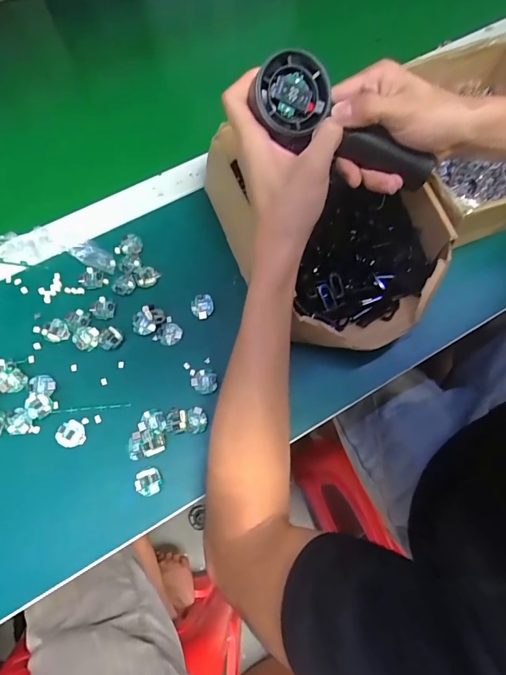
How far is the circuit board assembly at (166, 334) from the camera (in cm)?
40.9
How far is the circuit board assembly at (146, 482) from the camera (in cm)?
36.7
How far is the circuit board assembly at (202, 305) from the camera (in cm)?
42.0
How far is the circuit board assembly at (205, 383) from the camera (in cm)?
39.5
